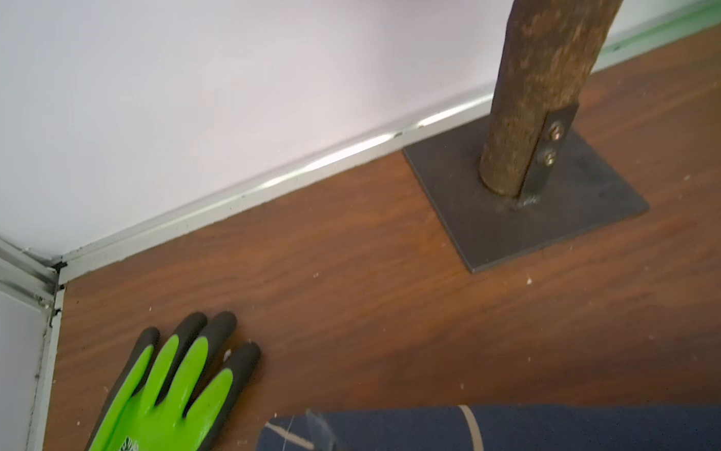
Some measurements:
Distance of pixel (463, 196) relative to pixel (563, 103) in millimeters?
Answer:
96 millimetres
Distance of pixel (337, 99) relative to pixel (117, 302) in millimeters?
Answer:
283 millimetres
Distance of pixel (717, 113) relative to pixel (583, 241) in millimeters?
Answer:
169 millimetres
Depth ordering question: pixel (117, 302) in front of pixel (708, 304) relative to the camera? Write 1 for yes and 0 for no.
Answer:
0
